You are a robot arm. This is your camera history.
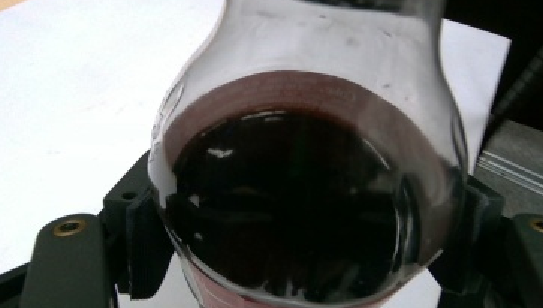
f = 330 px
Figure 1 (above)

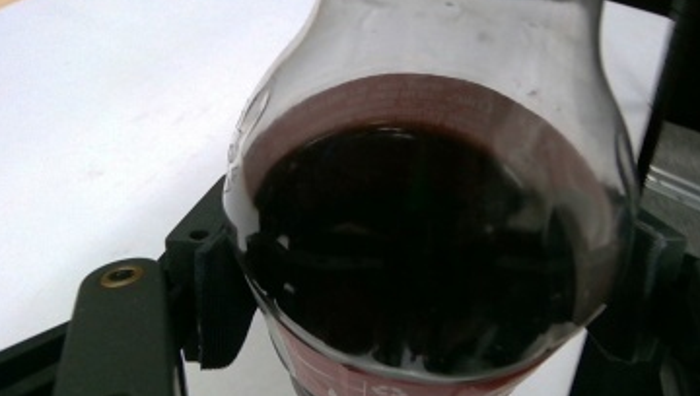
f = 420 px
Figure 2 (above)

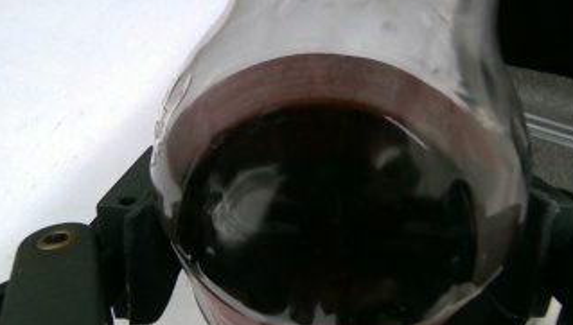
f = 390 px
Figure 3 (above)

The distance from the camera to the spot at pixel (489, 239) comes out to 7.1 cm.
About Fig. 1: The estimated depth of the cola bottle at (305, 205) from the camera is 6.4 cm.
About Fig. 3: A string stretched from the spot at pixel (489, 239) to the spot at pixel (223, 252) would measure 4.8 cm.
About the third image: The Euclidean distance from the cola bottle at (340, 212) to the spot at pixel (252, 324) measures 2.6 cm.
